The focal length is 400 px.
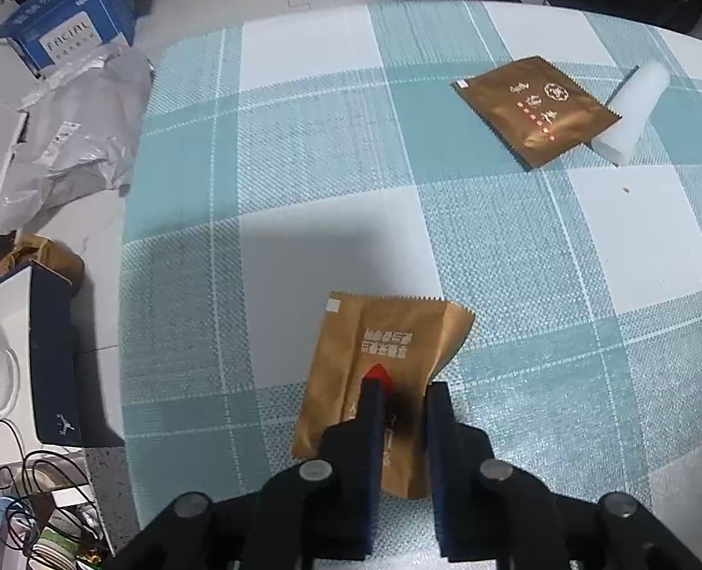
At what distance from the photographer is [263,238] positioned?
0.15m

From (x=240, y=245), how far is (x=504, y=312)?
103mm

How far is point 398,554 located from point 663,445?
0.372ft

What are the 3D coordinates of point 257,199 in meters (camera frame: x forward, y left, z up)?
(0.158, 0.038, 0.034)

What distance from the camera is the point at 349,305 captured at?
0.454 feet

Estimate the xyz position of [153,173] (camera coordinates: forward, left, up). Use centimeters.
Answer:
(16.7, 9.3, 5.1)

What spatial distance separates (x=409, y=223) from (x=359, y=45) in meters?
0.11

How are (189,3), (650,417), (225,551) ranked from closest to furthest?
(225,551), (650,417), (189,3)

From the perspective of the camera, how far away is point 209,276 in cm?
15.0

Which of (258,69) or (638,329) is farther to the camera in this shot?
(258,69)

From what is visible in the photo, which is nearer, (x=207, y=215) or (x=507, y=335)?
(x=507, y=335)

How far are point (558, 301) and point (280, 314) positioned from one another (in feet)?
0.34

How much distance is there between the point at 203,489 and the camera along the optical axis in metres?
0.13

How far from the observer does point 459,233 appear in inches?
5.84

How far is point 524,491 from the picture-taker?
0.217 ft

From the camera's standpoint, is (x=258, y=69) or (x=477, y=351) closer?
(x=477, y=351)

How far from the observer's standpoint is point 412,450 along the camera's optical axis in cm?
11.8

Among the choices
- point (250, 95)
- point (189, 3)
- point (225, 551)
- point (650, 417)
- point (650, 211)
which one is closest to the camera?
point (225, 551)

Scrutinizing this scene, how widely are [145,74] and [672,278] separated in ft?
3.04

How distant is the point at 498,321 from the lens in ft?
0.45

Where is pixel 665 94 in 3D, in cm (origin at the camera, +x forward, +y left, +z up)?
(16.6, -18.4, 11.9)

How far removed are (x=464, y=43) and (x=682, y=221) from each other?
144mm

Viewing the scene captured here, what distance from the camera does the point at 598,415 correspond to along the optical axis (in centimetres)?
12.4
